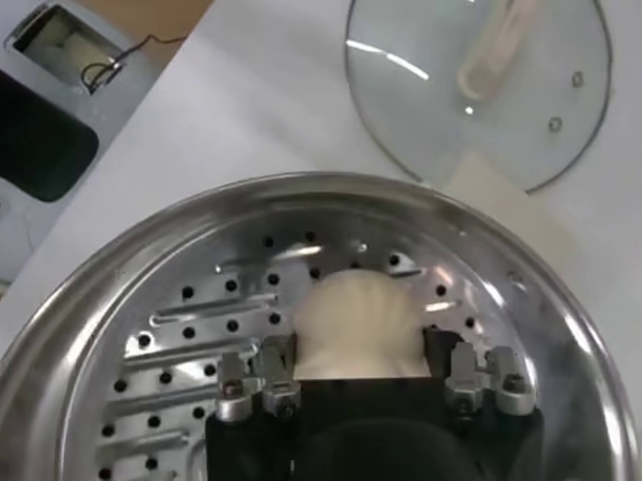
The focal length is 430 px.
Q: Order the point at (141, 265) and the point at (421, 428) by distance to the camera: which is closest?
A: the point at (421, 428)
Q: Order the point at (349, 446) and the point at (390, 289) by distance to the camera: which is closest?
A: the point at (349, 446)
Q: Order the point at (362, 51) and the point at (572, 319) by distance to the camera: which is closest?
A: the point at (572, 319)
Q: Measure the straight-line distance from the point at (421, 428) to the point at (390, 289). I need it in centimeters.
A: about 10.8 cm
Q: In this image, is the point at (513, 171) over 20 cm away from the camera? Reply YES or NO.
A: YES
